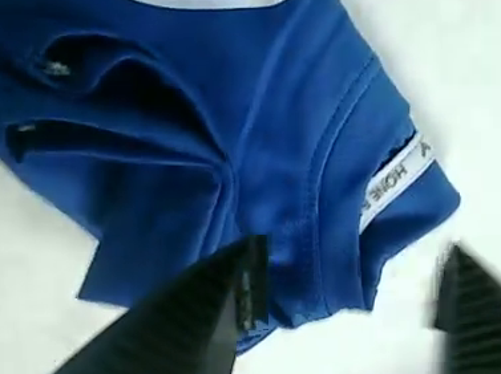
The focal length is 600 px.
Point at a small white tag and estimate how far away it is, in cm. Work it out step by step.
Pixel: (395, 171)
Edges: (360, 215), (428, 143)
Size in the image = √((428 - 360)² + (215 - 143)²) = 99 px
Physical size ≈ 3.2 cm
Depth = focal length × physical size / size in the image = 600 × 3.2 / 99 = 19.4 cm
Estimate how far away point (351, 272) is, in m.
0.192
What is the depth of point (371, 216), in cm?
19.5
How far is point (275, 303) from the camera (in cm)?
19.8
